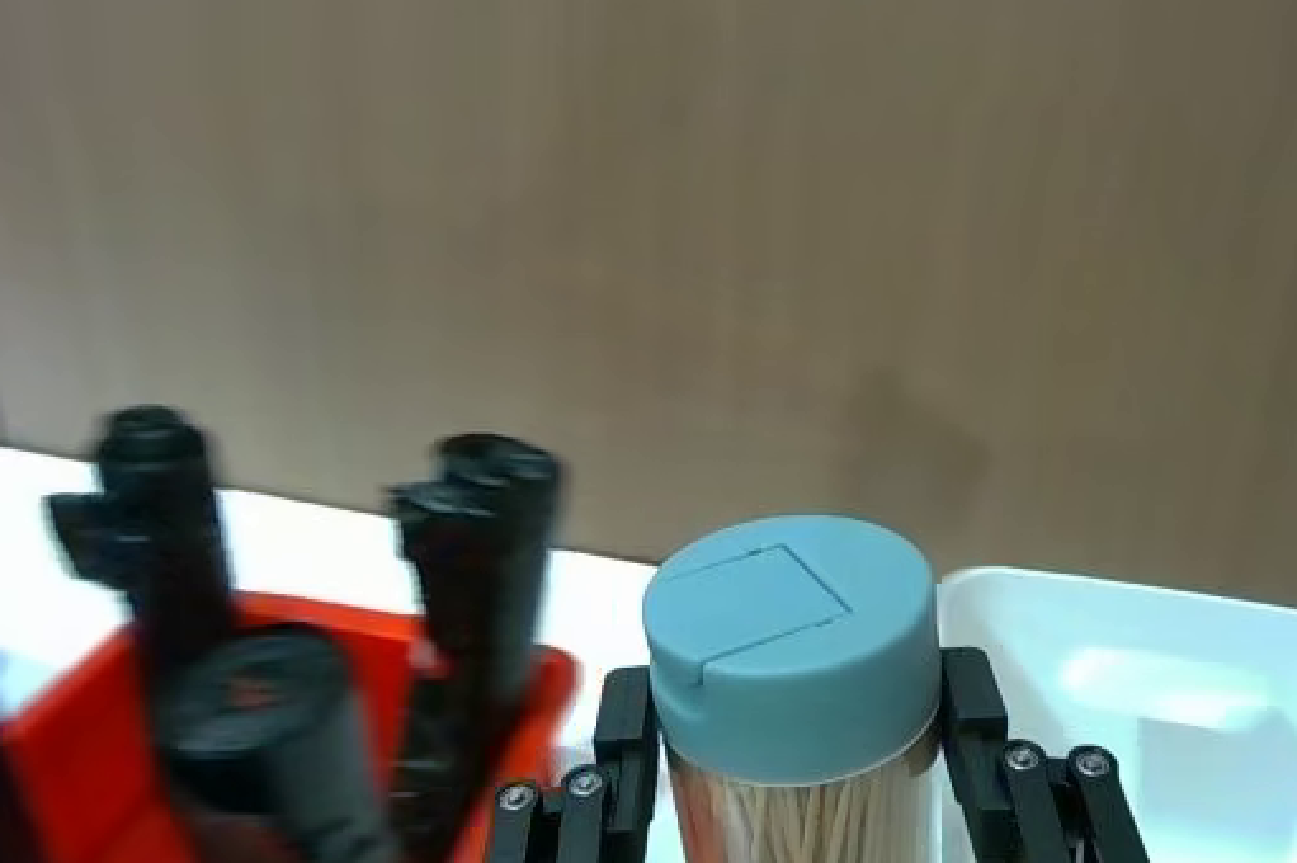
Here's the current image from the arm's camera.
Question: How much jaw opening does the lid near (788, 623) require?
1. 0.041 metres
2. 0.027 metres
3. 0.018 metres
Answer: 1. 0.041 metres

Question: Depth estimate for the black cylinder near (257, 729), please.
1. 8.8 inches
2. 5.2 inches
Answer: 1. 8.8 inches

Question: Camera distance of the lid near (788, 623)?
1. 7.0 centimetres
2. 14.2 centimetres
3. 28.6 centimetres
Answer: 2. 14.2 centimetres

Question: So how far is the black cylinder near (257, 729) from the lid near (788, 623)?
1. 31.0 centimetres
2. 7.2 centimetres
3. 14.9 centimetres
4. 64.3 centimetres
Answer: 3. 14.9 centimetres

